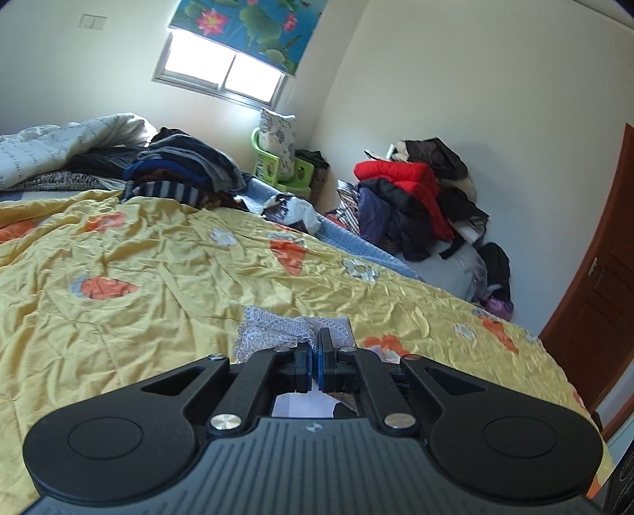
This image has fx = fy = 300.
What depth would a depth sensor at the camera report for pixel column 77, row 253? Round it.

1 foot.

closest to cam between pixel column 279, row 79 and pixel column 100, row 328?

Pixel column 100, row 328.

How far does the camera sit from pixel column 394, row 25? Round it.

7 feet.

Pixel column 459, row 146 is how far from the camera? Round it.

6 feet.

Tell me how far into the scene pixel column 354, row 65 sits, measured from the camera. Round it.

8 feet.

